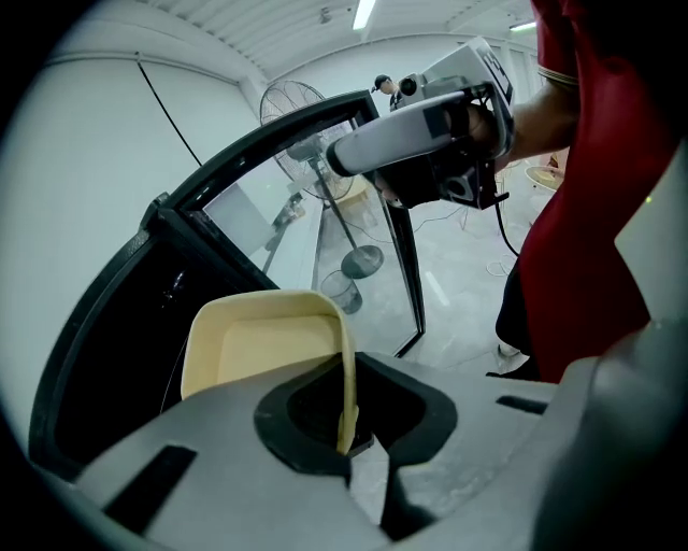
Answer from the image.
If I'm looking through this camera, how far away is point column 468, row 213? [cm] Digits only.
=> 134.8
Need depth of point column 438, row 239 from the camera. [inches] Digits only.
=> 52.4
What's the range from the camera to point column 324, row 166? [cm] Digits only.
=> 26.9
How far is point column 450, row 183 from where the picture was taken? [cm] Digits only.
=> 12.1
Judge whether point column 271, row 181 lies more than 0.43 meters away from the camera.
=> no
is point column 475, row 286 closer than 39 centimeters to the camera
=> no
